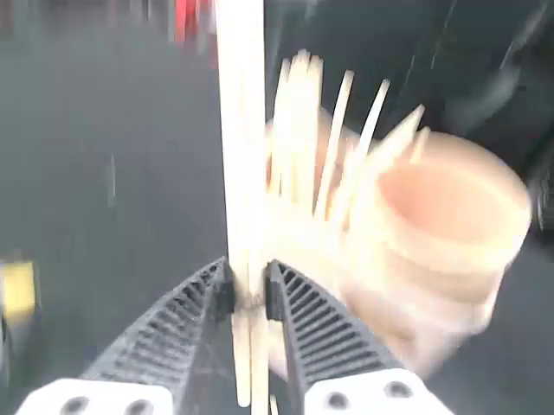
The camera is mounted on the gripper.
Operator: Of point <99, 128> and point <97, 190>, which one is farther from the camera?
Robot: Point <99, 128>.
Operator: Depth of point <48, 223> from the viewer? Use inches.
Robot: Approx. 13.9 in.
Operator: Is point <142, 258> nearer to the point the photo was taken from than point <69, 147>? (Y/N)
Robot: Y.
